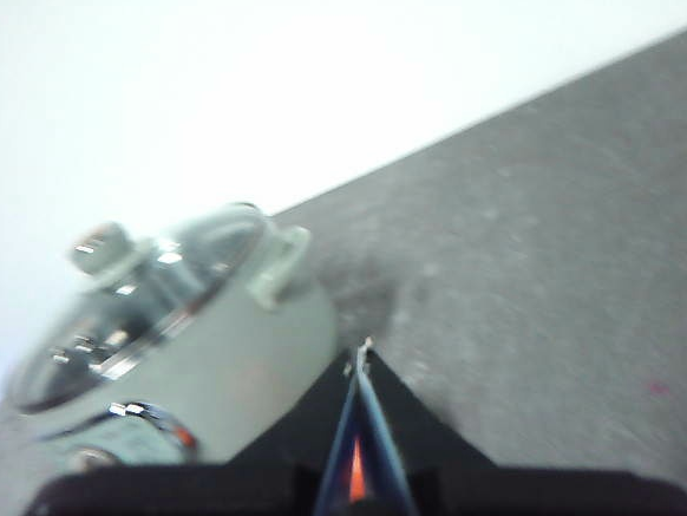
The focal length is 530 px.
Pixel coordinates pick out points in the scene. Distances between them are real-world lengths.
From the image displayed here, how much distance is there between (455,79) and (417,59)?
0.195 feet

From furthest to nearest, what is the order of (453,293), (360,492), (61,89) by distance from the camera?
1. (61,89)
2. (453,293)
3. (360,492)

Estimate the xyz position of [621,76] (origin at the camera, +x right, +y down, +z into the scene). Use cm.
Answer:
(33.3, -21.8, 63.2)

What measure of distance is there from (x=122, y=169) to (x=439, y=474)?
0.991 m

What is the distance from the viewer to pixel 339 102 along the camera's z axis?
2.615 ft

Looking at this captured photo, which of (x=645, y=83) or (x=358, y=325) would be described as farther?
(x=645, y=83)

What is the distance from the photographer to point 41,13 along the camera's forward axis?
0.801m

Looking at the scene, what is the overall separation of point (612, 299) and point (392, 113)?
0.510 m

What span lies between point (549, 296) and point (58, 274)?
1051 millimetres

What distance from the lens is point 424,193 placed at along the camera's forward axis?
66.1 centimetres

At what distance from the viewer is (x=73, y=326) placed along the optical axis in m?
0.472

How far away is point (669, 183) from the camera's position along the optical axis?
1.380ft

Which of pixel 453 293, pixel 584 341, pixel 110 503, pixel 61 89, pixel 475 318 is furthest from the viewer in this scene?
pixel 61 89

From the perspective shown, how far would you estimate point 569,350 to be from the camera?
1.111 feet

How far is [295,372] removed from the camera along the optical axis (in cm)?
39.0

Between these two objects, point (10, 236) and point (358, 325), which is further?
point (10, 236)

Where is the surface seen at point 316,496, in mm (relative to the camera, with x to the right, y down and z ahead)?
(-4, 32, 73)

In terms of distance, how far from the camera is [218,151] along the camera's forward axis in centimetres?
89.1

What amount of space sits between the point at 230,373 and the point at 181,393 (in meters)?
0.033

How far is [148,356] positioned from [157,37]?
2.034 ft

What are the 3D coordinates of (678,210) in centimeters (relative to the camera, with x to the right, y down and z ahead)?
(24.7, -3.5, 38.9)

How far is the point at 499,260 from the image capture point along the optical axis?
460 millimetres

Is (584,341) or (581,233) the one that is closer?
(584,341)
